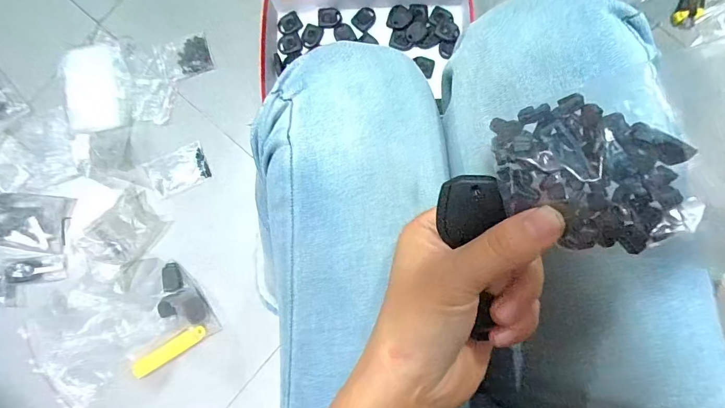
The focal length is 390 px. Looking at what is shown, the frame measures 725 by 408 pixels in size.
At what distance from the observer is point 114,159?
0.624 m

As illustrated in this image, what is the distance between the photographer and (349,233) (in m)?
0.215

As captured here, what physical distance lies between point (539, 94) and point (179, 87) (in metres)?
0.614

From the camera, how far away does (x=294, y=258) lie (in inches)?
9.00

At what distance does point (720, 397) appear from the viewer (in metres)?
0.223

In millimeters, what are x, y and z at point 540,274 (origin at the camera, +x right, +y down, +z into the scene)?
(81, 32, 176)

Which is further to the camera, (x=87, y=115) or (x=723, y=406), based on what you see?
(x=87, y=115)

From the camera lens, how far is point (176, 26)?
0.650 metres

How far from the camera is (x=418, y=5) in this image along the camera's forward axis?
635 millimetres

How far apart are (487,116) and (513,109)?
0.015m

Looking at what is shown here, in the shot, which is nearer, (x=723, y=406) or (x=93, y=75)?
(x=723, y=406)

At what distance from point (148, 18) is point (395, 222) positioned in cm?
66.5

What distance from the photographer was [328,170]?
0.213 meters

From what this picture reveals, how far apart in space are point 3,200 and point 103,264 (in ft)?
0.666

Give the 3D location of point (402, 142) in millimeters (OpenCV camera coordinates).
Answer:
(23, -35, 219)

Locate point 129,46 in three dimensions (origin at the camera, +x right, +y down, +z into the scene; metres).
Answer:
(-0.395, -0.268, 0.660)

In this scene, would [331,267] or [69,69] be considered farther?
[69,69]

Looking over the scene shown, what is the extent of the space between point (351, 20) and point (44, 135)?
54.7cm

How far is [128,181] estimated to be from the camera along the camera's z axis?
639 mm

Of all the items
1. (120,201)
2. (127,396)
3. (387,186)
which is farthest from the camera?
(120,201)

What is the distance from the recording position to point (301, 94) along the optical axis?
0.227 metres

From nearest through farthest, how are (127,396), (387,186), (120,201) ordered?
(387,186) < (127,396) < (120,201)

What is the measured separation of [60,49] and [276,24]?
0.364 meters
